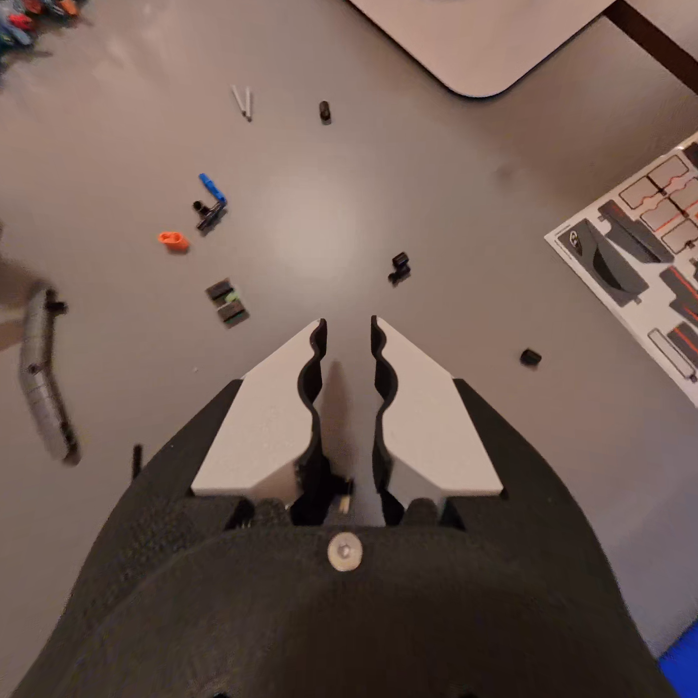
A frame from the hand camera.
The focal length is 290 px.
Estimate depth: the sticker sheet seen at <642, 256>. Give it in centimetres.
Around 18.1 centimetres.
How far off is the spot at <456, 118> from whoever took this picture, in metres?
Around 0.202 metres.
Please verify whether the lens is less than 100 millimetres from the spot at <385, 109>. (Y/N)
N.
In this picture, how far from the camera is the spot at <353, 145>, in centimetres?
Around 20.2 centimetres.
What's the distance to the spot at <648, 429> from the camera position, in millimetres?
Around 164 millimetres.
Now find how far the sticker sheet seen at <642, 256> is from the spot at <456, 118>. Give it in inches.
Around 5.9 inches.
